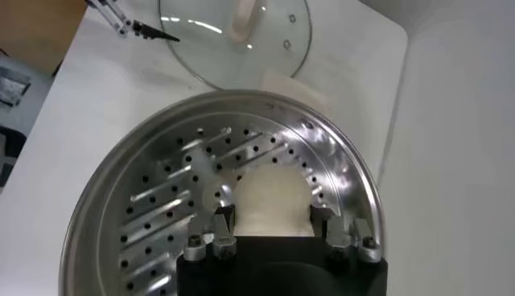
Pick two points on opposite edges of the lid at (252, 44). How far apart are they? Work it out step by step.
Actual size ~ 26.4 cm
Edges: (169, 44), (309, 44)
Size in pixels = 309 - 169 = 140 px
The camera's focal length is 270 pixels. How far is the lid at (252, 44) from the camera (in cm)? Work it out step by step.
Depth = focal length * actual size / size in pixels = 270 * 26.4 / 140 = 50.9 cm
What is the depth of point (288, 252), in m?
0.151
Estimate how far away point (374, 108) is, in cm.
56.6
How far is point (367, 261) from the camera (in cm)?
14.6
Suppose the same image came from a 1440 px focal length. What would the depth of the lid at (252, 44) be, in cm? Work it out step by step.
Depth = focal length * actual size / size in pixels = 1440 * 26.4 / 140 = 271.5 cm
